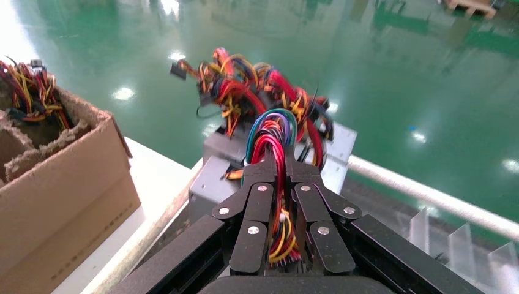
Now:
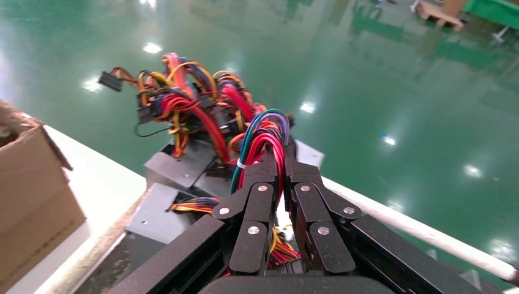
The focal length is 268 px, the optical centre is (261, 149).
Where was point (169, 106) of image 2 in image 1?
[226, 90]
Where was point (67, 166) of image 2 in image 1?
[129, 154]
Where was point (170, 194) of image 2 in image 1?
[224, 165]
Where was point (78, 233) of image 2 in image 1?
[135, 215]
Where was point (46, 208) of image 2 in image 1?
[113, 189]
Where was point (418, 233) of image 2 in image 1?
[451, 206]
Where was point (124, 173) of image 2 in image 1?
[170, 163]
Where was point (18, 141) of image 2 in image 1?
[97, 129]
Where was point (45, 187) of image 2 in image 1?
[113, 171]
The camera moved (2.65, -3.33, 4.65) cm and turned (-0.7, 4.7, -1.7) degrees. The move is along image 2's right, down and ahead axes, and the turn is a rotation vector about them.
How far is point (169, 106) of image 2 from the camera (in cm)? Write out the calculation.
Match in image 1: (226, 90)
Lens distortion: small
Without the rotation = (226, 90) rotated by (0.7, -4.7, 1.7) degrees = (205, 84)
Disparity in x = 205 - 169 = 36 px
Pixels from centre = 205 - 261 = -56 px
Depth = (focal length * move right - pixels from centre * move ahead) / disparity = (268 * 2.65 - (-56) * 4.65) / 36 = (710.2 - (-260.4)) / 36 = 970.6 / 36 = 27.0 cm
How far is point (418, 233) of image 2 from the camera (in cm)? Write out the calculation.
Match in image 1: (451, 206)
Lens distortion: small
Without the rotation = (451, 206) rotated by (0.7, -4.7, 1.7) degrees = (418, 205)
Disparity in y = 205 - 233 = -28 px
Pixels from centre = 205 - 149 = 56 px
Depth = (focal length * move down - pixels from centre * move ahead) / disparity = (268 * (-3.33) - 56 * 4.65) / (-28) = (-892.44 - 260.4) / (-28) = -1152.84 / (-28) = 41.2 cm
